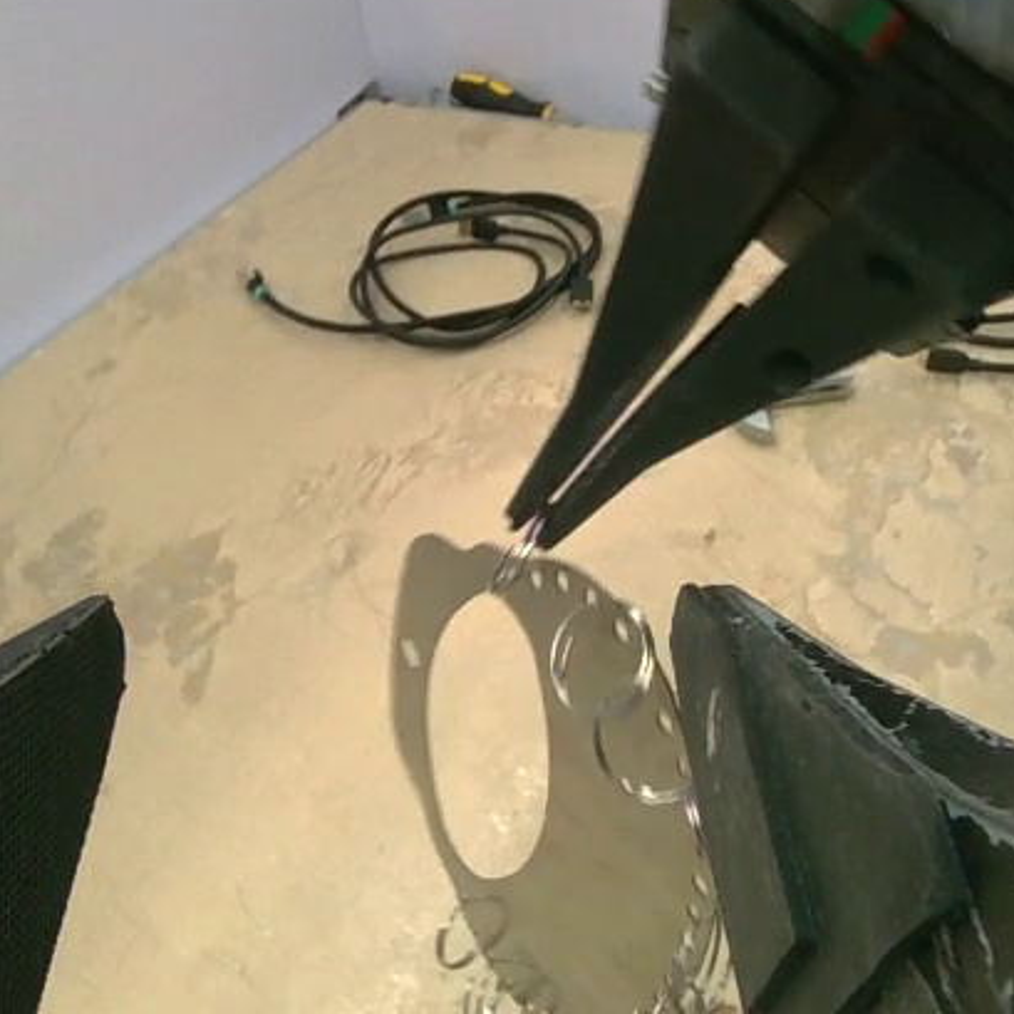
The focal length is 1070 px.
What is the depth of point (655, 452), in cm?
18.9
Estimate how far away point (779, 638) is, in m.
0.127
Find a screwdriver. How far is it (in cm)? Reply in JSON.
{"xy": [479, 90], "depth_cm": 97.5}
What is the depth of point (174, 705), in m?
0.509
